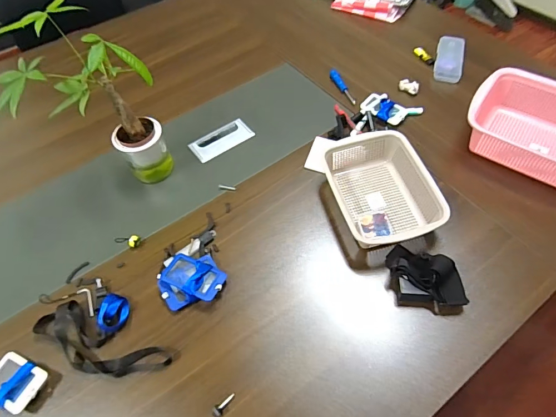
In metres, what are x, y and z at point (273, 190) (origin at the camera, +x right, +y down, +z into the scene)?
(-0.010, -0.041, 0.865)

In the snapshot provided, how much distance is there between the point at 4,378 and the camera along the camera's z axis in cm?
65.8

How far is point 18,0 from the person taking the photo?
55.56 inches

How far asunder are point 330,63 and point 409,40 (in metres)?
0.264

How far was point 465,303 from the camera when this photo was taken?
25.87 inches

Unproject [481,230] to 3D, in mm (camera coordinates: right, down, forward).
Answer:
(413, 45, 763)

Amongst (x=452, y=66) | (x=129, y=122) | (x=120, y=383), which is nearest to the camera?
(x=120, y=383)

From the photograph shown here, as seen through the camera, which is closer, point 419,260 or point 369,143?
point 419,260

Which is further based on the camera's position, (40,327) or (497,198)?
(497,198)

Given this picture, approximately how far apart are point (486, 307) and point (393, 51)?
76.0 centimetres

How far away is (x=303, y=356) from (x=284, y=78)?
74.9 centimetres

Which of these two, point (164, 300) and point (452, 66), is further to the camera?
point (452, 66)

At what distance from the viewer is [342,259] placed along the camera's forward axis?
0.764 metres

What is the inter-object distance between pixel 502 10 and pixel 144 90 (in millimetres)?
2153

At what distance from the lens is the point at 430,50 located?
1.084 metres

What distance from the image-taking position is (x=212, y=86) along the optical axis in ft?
3.541

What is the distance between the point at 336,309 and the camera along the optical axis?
0.703 m

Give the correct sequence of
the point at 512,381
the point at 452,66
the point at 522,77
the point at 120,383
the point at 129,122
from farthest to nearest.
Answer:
the point at 512,381
the point at 452,66
the point at 522,77
the point at 129,122
the point at 120,383

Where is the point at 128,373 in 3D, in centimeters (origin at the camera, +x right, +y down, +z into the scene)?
(-25.4, 28.0, 66.2)

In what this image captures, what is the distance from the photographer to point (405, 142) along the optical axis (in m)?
0.804

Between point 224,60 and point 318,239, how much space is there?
2.146 feet

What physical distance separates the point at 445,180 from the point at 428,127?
0.160 metres

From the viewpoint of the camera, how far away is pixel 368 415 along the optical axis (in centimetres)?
59.9
